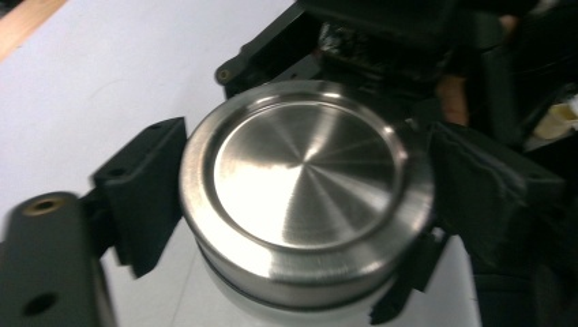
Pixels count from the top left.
* **the round brushed-steel lid seen at (306, 176)_width:** 0.07 metres
* **camera-to-round brushed-steel lid seen at (306, 176) distance:** 0.08 metres
